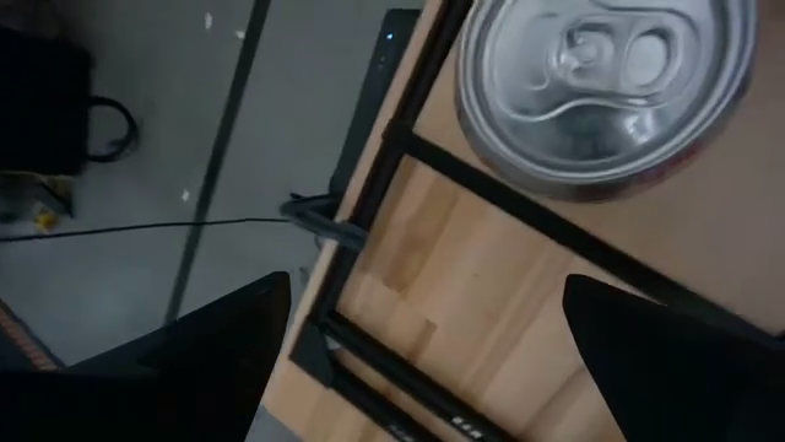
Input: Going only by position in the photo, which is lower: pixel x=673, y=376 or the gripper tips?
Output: Pixel x=673, y=376 is lower in the photo.
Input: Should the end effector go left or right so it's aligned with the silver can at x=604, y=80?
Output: It's right for the silver can at x=604, y=80.
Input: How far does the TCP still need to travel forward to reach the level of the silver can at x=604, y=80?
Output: Around 9.8 cm forward.
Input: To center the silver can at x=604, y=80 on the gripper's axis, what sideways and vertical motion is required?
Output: Go 8.6 cm right and 5.6 cm up.
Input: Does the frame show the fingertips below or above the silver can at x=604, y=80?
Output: In the frame, the fingertips are below the silver can at x=604, y=80.
